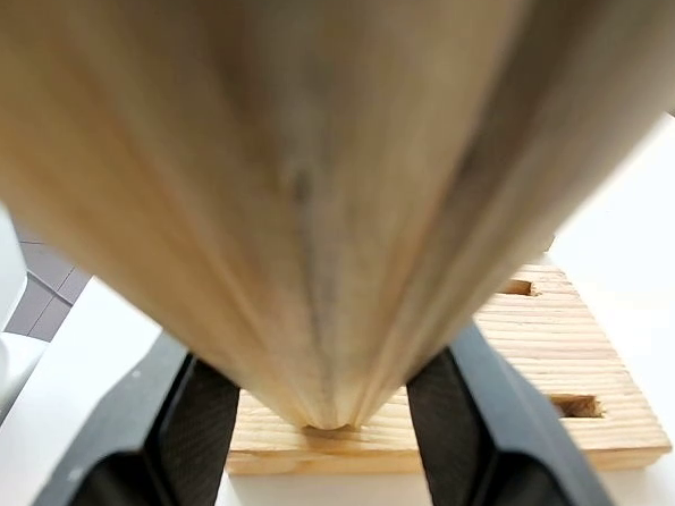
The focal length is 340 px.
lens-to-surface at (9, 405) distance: 17.4 cm
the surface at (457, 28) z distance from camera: 3.3 cm
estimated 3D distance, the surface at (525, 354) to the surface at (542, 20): 15.2 cm
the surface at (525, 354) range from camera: 15.2 cm
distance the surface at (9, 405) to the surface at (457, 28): 25.3 cm
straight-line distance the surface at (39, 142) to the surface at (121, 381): 4.5 cm
